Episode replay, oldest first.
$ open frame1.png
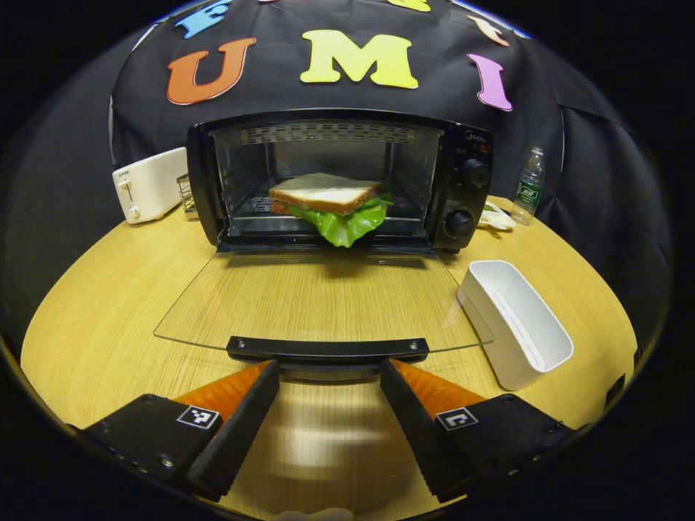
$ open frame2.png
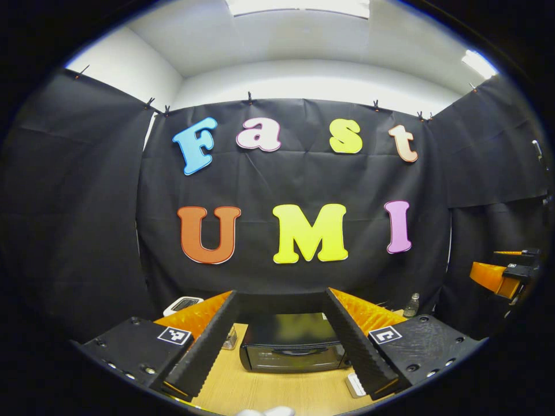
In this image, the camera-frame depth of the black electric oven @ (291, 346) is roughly 33.7 centimetres.
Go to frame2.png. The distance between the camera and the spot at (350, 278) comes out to 75.7 centimetres.
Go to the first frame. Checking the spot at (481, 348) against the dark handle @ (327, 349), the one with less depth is the dark handle @ (327, 349).
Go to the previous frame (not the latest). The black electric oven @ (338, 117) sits 18.4 centimetres from the camera.
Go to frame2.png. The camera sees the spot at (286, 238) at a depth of 80.1 centimetres.
